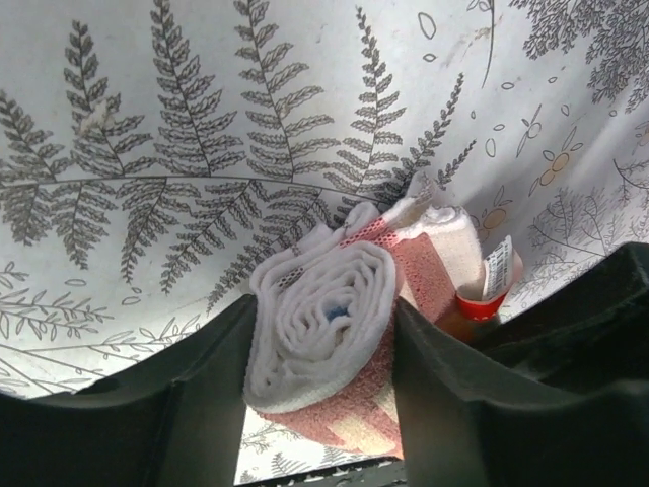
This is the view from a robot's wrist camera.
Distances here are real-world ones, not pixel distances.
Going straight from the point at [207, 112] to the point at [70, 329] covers 7.7 cm.
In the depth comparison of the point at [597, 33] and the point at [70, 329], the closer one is the point at [70, 329].
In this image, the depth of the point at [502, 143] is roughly 16.3 cm.
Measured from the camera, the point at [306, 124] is 12.1 cm away.
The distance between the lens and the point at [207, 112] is 10.7 cm.
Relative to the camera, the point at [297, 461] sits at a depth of 26.0 cm.
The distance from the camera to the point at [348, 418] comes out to 14.0 cm.
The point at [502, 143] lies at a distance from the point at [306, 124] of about 8.3 cm.
